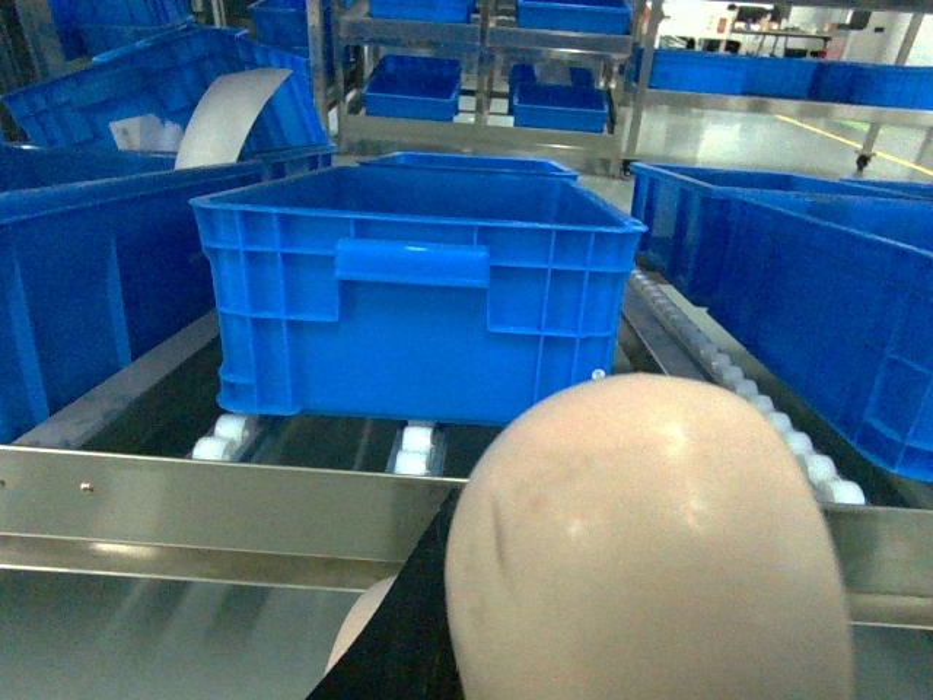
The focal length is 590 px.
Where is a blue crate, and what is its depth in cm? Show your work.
Location: (387, 292)
Opposite edges: (215, 285), (618, 304)
Size in pixels = sqrt((618 - 215)^2 + (304 - 285)^2) = 403 px
True size: about 29.2 cm
Depth = focal length * true size / size in pixels = 590 * 29.2 / 403 = 42.7 cm
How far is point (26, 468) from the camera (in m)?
0.370
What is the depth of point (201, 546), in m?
0.394
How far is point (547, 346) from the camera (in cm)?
43.3
